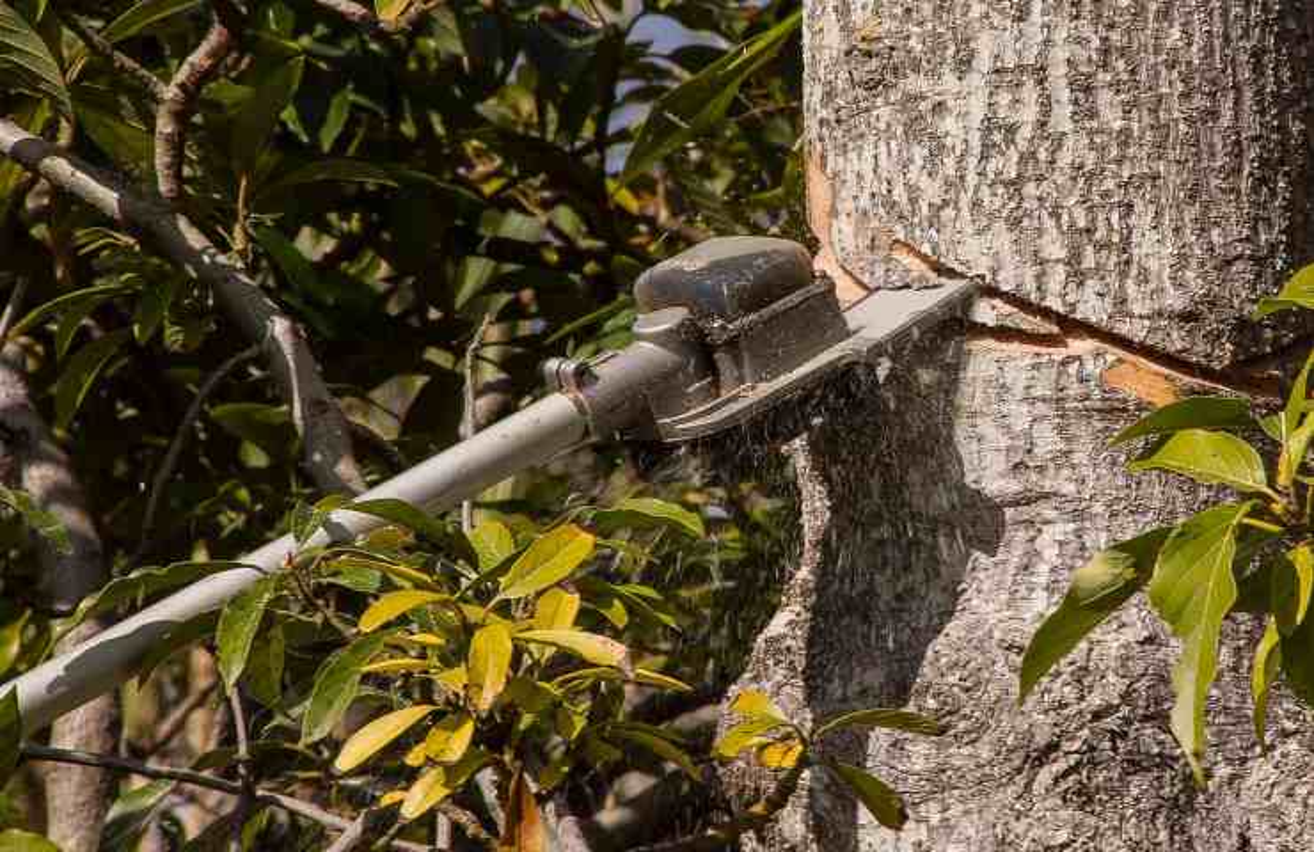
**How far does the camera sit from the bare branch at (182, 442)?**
about 190.7 centimetres

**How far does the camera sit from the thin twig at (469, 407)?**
about 163.4 centimetres

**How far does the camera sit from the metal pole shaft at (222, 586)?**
about 136.2 centimetres

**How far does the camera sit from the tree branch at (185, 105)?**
about 164.6 centimetres

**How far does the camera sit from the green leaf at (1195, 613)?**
about 125.1 centimetres

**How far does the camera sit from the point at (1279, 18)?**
about 146.9 centimetres

